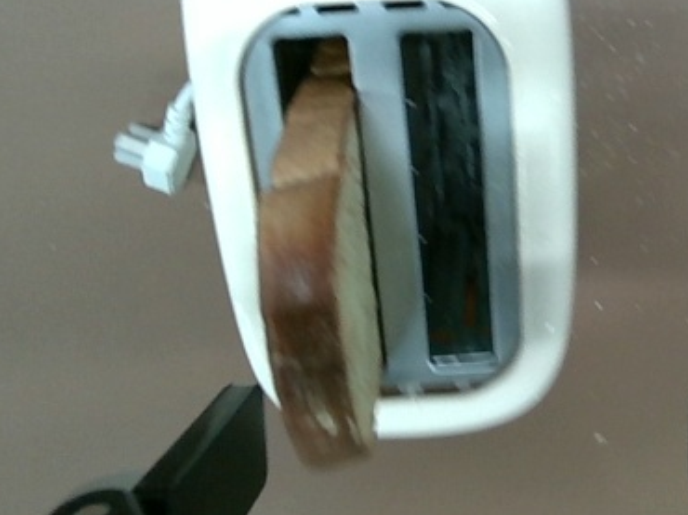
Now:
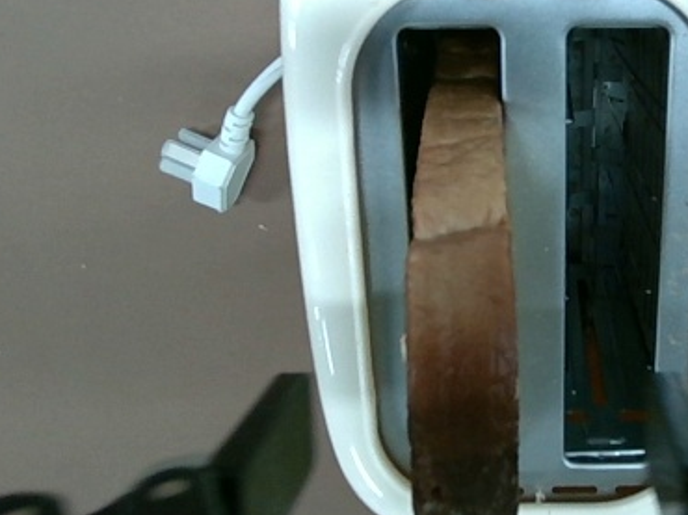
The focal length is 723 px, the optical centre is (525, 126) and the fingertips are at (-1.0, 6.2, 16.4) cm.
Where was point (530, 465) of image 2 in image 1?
[400, 367]
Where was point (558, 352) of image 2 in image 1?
[416, 277]
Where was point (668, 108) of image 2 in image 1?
[478, 90]
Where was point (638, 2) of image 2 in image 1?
[448, 13]
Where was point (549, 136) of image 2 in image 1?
[393, 115]
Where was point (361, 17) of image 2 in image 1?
[245, 32]
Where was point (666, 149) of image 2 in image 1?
[480, 120]
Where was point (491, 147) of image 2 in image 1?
[332, 121]
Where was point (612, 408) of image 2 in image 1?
[477, 327]
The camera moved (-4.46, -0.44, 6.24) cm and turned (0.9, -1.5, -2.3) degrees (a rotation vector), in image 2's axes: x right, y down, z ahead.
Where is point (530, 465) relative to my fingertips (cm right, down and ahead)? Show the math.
Match in image 1: (400, 367)
Lens distortion: small
With the camera's turn undone = (400, 367) rotated by (-0.9, 1.5, 2.3) degrees = (409, 374)
Shift in x = 409 - 530 = -121 px
Pixels from centre = 409 - 525 = -116 px
Depth = (focal length · move right - pixels from centre · move ahead) / shift = (723 · (-4.46) - (-116) · 6.24) / (-121) = (-3224.58 - (-723.84)) / (-121) = -2500.74 / (-121) = 20.7 cm
Right of the camera = (x - centre x) · depth / focal length = (530 - 525) · 20.7 / 723 = 0.1 cm
Down from the camera = (y - centre y) · depth / focal length = (465 - 126) · 20.7 / 723 = 9.7 cm
From the fingertips = (right, down, depth) - fingertips = (0.1, 9.7, 20.7) - (-1.0, 6.2, 16.4) = (1.1, 3.5, 4.3) cm
Would closing now pinch that exact spot? no
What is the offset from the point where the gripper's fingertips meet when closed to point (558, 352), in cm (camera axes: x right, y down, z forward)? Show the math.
Match in image 1: (416, 277)
Lens distortion: small
With the camera's turn undone = (416, 277) rotated by (-0.9, 1.5, 2.3) degrees = (429, 284)
Shift in x = 429 - 558 = -129 px
Pixels from centre = 429 - 525 = -96 px
Depth = (focal length · move right - pixels from centre · move ahead) / shift = (723 · (-4.46) - (-96) · 6.24) / (-129) = (-3224.58 - (-599.04)) / (-129) = -2625.54 / (-129) = 20.4 cm
Right of the camera = (x - centre x) · depth / focal length = (558 - 525) · 20.4 / 723 = 0.9 cm
Down from the camera = (y - centre y) · depth / focal length = (352 - 126) · 20.4 / 723 = 6.4 cm
From the fingertips = (right, down, depth) - fingertips = (0.9, 6.4, 20.4) - (-1.0, 6.2, 16.4) = (1.9, 0.2, 4.0) cm
Would closing now pinch that exact spot? no
